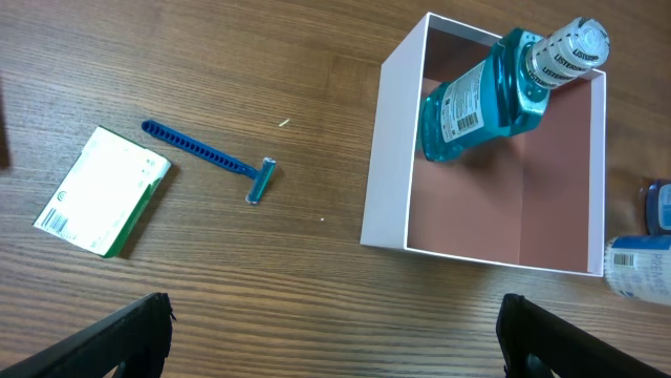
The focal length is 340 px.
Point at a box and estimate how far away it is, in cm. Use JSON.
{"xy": [91, 211], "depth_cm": 25.1}
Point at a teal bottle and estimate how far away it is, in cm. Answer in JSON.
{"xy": [480, 108], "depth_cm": 26.4}
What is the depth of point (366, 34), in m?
0.359
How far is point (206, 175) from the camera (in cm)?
29.9
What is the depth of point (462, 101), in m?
0.284
